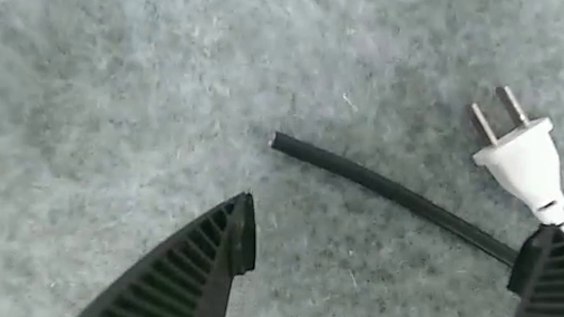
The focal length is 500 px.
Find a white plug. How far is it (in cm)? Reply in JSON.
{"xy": [522, 159], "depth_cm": 15.5}
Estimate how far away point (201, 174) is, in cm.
15.5
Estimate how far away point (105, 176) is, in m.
0.152
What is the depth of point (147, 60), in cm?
15.8
